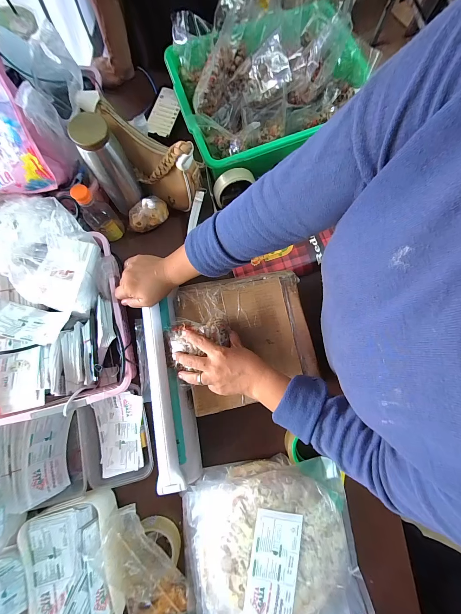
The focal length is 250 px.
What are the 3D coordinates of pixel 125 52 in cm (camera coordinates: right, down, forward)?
(-25.9, -62.8, 61.8)

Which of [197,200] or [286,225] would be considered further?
[197,200]

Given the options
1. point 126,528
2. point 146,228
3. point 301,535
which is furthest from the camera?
point 146,228

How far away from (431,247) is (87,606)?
66.1 centimetres

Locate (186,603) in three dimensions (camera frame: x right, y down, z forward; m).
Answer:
(-0.075, 0.508, 0.418)

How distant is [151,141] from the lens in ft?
1.599

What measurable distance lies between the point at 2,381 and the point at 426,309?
613 millimetres

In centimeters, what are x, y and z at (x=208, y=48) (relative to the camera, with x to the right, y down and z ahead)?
(-4.4, -51.9, 50.2)

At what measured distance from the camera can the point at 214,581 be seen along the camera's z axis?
378 millimetres

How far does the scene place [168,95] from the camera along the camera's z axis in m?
0.646

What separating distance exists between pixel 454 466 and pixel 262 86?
62.6 centimetres

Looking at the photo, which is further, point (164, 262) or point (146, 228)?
point (146, 228)

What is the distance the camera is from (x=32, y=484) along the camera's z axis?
0.420m

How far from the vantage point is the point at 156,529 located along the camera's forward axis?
1.441ft

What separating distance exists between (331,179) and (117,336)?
1.302 feet

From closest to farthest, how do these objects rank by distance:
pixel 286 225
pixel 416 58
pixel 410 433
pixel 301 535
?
pixel 416 58 → pixel 410 433 → pixel 286 225 → pixel 301 535

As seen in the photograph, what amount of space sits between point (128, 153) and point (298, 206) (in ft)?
1.402

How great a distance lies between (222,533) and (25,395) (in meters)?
0.398

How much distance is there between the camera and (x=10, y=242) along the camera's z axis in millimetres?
446

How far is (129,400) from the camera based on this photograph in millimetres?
480

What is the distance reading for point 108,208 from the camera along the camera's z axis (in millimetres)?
529

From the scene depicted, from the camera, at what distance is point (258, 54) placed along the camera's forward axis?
459 millimetres

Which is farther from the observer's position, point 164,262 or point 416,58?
point 164,262
